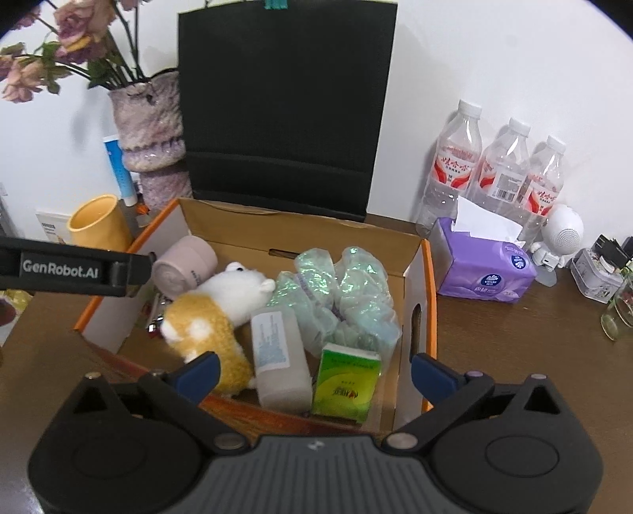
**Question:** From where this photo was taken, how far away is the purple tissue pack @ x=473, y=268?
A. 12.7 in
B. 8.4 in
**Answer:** A. 12.7 in

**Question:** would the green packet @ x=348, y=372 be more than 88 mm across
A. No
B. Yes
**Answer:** A. No

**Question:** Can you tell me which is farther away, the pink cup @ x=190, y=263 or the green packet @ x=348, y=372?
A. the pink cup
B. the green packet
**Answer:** A. the pink cup

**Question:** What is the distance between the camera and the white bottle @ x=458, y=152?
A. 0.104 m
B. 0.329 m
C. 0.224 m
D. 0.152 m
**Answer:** B. 0.329 m

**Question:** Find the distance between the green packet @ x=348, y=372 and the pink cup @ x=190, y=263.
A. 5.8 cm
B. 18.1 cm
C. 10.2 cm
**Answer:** B. 18.1 cm

